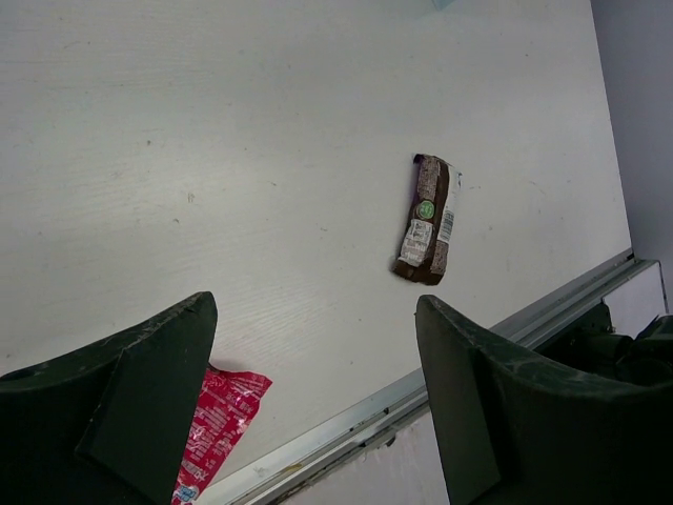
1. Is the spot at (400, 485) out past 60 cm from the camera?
Nope
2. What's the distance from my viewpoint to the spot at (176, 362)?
Roughly 11.2 cm from the viewpoint.
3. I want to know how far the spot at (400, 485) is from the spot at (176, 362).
roughly 34.6 cm
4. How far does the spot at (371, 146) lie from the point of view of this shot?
Somewhere near 37.9 cm.
